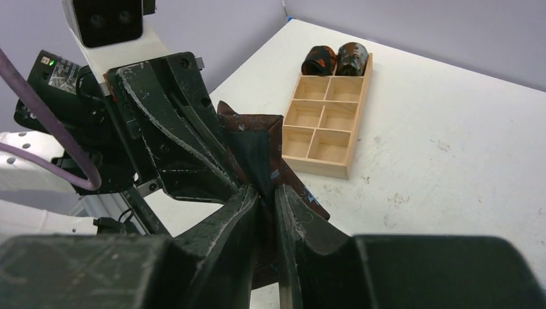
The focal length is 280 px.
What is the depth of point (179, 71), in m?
0.200
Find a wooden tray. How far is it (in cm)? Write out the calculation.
Position in the image: (321, 125)
Edge pixels: (289, 102), (361, 118)
Size in the image = sqrt((361 - 289)**2 + (118 - 102)**2) = 74 px
True size ~ 16.7 cm
Distance = focal length * true size / size in the image = 280 * 16.7 / 74 = 63.2 cm
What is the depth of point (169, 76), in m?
0.199
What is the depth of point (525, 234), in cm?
42.6
